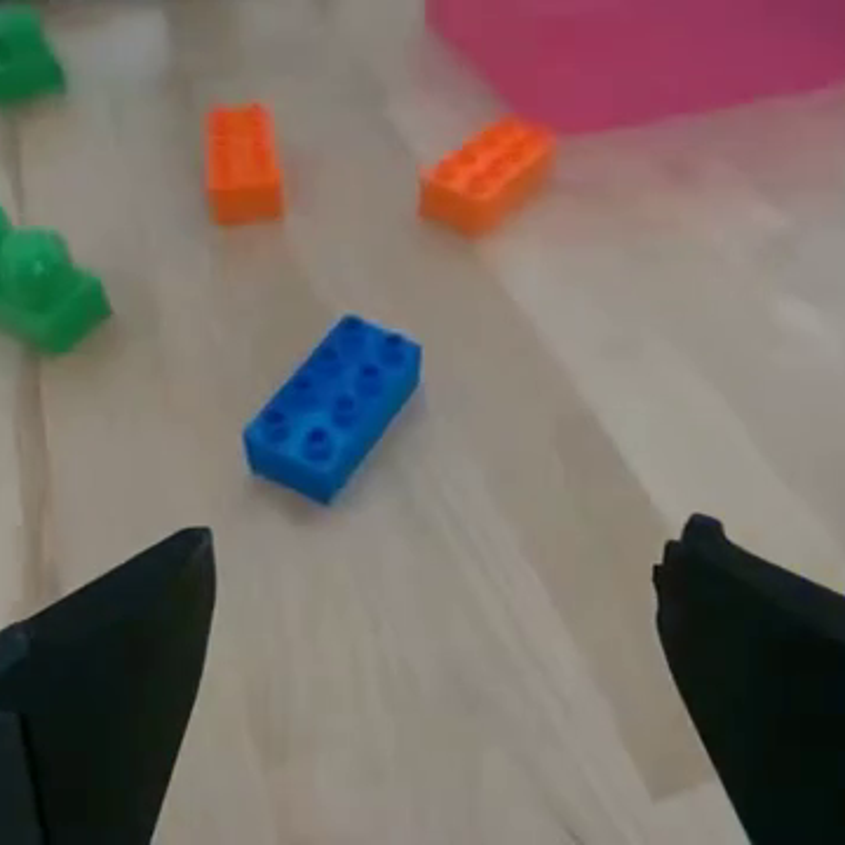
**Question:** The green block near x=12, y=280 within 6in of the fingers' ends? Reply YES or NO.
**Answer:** NO

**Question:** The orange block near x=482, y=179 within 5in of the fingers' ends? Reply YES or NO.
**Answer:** NO

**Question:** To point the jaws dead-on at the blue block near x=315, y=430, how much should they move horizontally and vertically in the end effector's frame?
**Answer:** left by 0.9in and down by 1.1in

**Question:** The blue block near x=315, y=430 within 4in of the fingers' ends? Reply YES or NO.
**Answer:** NO

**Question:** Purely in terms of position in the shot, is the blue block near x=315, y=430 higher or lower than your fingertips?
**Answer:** higher

